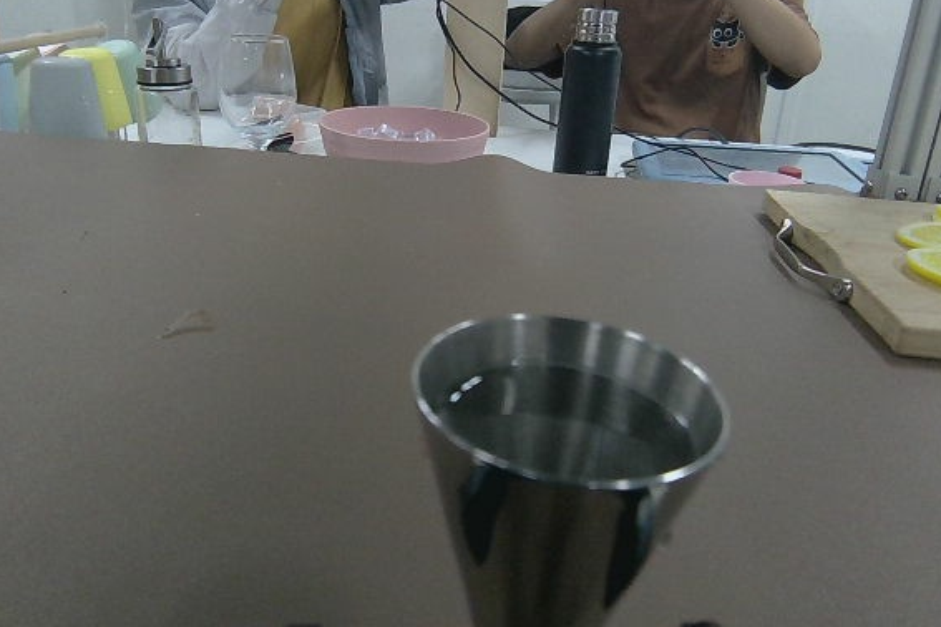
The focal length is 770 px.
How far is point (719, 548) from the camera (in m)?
0.251
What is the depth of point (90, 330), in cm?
36.8
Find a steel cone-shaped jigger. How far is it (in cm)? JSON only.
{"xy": [573, 435], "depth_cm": 13.4}
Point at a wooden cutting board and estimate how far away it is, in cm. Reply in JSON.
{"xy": [925, 319], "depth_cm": 38.4}
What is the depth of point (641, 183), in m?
0.663
